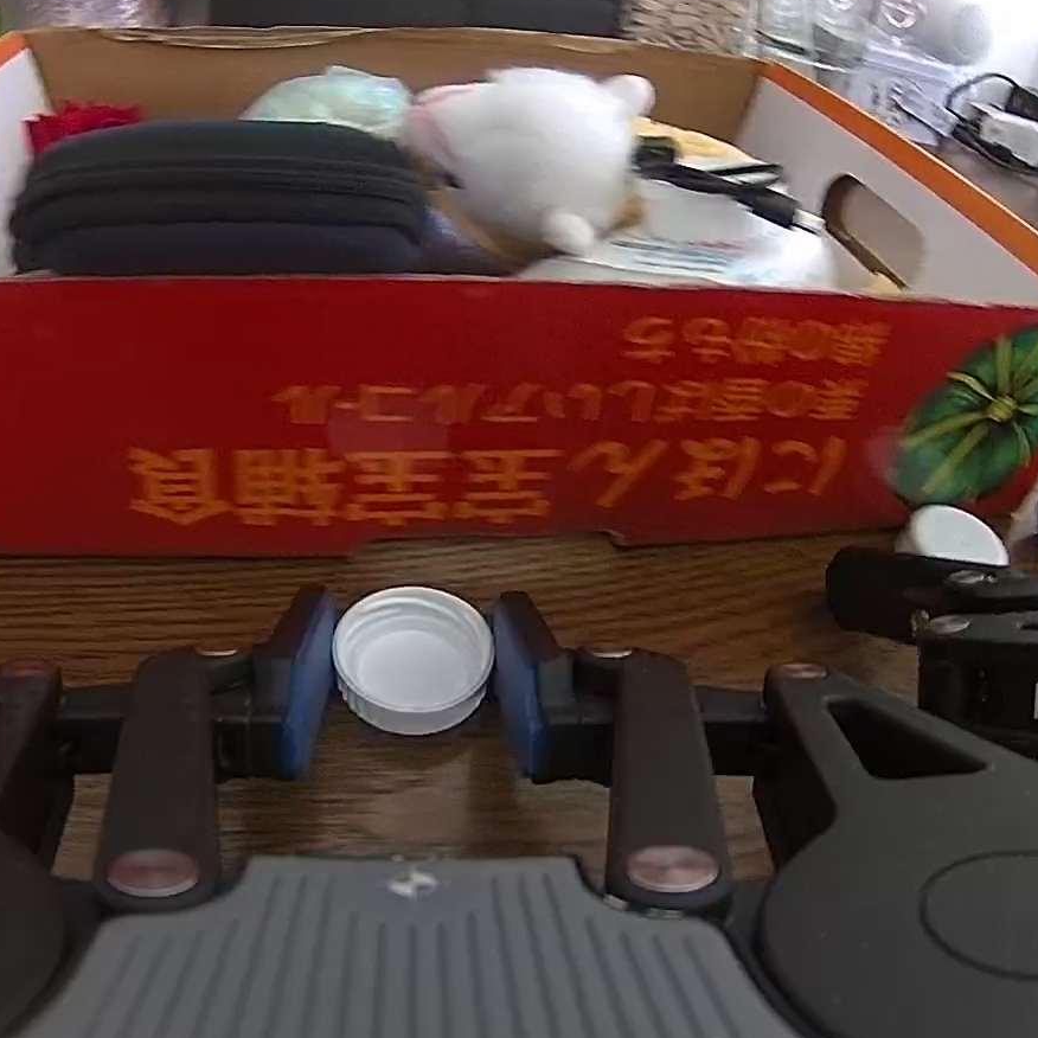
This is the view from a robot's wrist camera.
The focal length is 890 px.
Towing the white bottle cap located at 412,653 and the white plush toy away from the lens together, is the white bottle cap located at 412,653 the trailing one?
Answer:
yes
In pixel coordinates with the origin at the top-left and y increasing downward, which has the smaller y value: the white plush toy or the white bottle cap located at 412,653?
Answer:
the white plush toy
Adding atmospheric haze in post, where far objects fade toward gray, which of the white plush toy or the white bottle cap located at 412,653 would fade more toward gray?
Answer:
the white plush toy
